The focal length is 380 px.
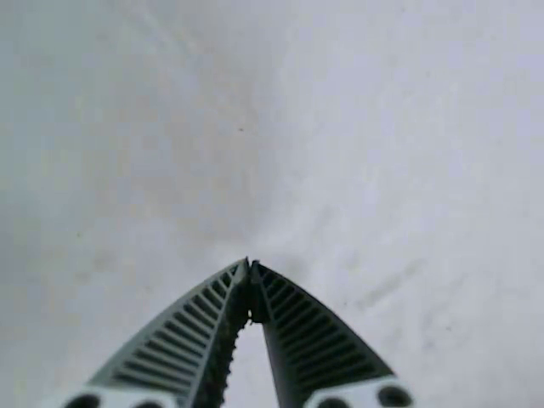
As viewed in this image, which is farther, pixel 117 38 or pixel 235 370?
pixel 235 370

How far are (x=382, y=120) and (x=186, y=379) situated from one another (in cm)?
9.9

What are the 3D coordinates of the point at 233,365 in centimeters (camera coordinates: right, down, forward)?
(-1.4, 5.8, 14.0)

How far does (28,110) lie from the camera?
120mm

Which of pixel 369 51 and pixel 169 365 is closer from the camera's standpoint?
pixel 169 365

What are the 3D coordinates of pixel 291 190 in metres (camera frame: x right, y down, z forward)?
(0.007, -0.005, 0.132)

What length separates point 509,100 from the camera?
0.134m

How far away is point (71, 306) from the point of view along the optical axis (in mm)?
132

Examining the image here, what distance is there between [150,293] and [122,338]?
1.9cm

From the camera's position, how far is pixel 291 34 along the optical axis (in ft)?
0.405

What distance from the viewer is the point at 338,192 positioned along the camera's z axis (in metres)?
0.134

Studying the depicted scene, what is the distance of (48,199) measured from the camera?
0.411 feet

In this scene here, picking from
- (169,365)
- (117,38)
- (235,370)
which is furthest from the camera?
(235,370)

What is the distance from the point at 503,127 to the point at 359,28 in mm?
62

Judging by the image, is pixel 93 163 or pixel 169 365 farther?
pixel 93 163

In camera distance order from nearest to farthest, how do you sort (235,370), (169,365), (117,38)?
(169,365), (117,38), (235,370)

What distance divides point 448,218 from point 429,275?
22 millimetres

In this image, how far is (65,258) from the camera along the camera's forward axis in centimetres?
12.9

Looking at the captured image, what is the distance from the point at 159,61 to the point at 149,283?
73 millimetres

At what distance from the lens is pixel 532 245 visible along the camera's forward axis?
144mm

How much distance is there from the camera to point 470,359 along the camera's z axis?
0.150 metres

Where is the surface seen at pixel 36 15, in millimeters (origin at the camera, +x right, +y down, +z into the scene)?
(-72, -57, 116)

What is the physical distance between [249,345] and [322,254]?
4.3 cm
